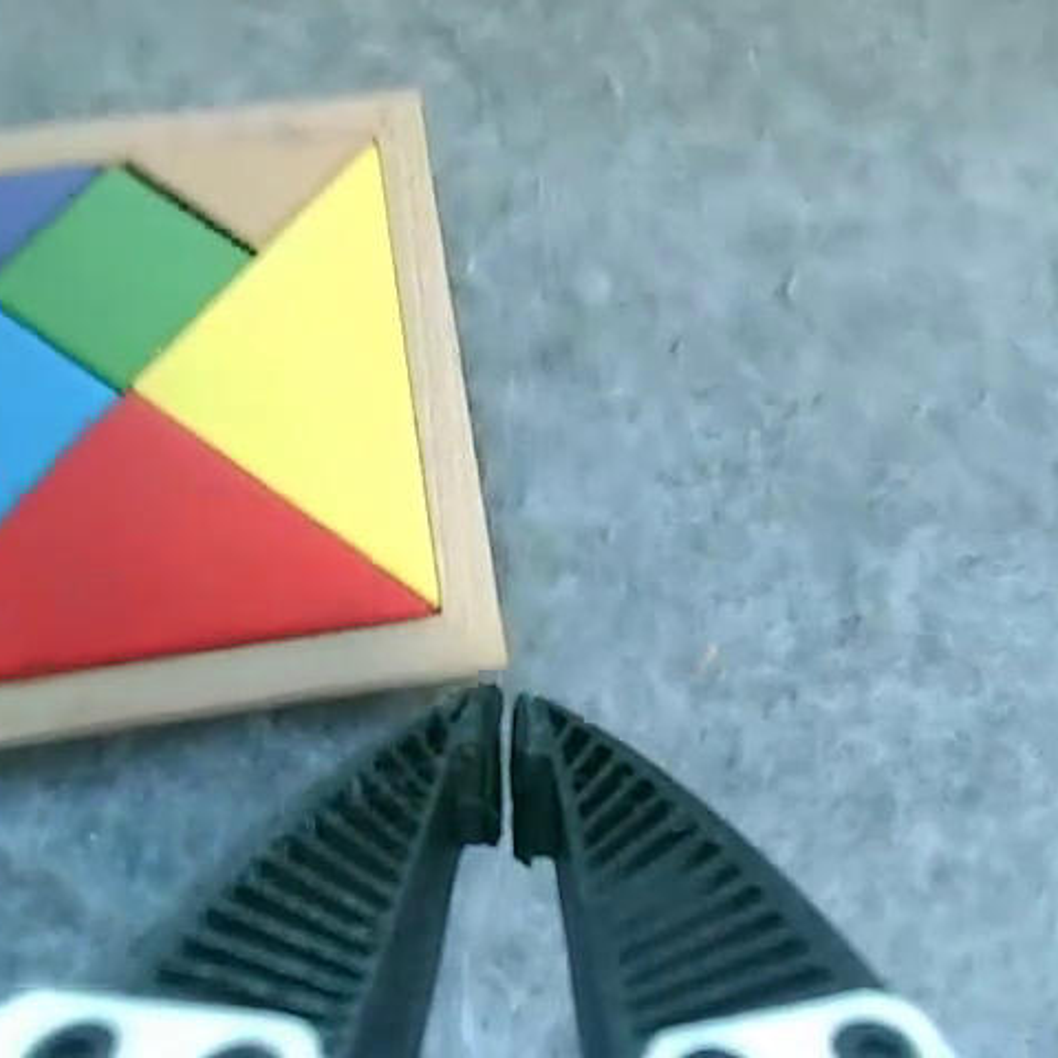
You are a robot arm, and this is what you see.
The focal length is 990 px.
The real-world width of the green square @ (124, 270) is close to 3.5 centimeters.
